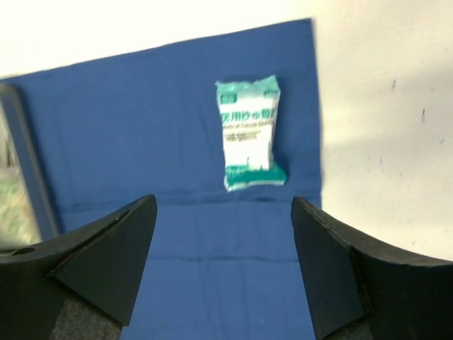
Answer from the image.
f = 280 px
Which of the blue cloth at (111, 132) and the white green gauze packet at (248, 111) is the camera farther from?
blue cloth

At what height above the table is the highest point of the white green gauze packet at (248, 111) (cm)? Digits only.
2.9

